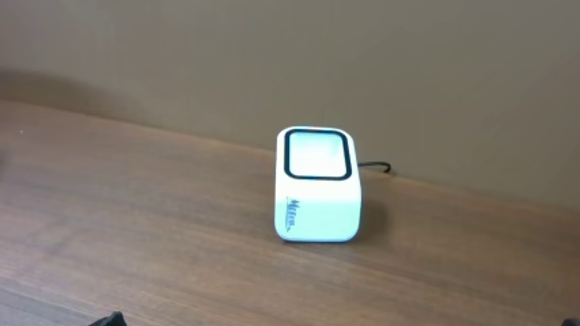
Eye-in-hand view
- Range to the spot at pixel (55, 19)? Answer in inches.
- Somewhere near 30.3 in.
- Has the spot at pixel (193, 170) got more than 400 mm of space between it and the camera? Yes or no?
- Yes.
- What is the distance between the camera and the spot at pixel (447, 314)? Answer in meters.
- Looks like 0.369 m.
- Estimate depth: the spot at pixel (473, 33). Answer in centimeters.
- 52.3 cm, roughly.
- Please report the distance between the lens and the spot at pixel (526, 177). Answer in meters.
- Looks like 0.562 m.
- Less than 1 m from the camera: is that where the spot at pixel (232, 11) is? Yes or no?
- Yes.
